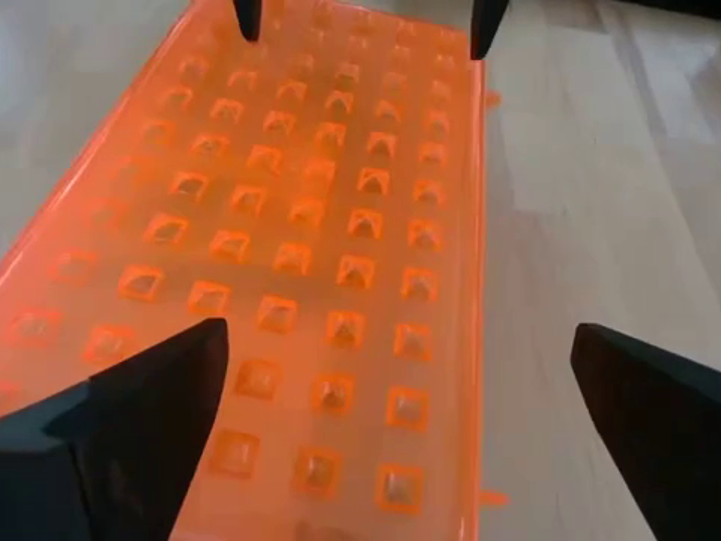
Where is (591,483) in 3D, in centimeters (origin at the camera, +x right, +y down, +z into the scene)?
(7.7, 7.1, 16.3)

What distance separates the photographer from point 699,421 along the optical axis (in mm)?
73

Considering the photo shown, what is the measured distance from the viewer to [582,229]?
231 mm

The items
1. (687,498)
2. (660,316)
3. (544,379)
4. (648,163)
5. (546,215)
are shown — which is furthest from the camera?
(648,163)

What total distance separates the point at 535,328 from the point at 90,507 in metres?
0.169

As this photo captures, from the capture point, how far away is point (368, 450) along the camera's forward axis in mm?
118

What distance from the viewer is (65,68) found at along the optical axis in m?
0.238

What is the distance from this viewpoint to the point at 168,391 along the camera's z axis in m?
0.080

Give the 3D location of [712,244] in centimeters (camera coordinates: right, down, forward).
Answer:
(17.3, -1.3, 23.9)

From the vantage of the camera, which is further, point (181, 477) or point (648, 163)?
point (648, 163)

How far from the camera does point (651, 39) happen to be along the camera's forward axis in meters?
0.348

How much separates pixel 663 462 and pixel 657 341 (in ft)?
0.458

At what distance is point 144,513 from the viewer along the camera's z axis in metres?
0.074

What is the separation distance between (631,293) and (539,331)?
0.054 metres

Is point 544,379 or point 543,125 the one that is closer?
point 544,379

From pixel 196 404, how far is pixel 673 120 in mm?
323

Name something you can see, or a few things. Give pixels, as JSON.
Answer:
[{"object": "lid", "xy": [314, 211]}]

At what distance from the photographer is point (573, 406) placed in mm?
177
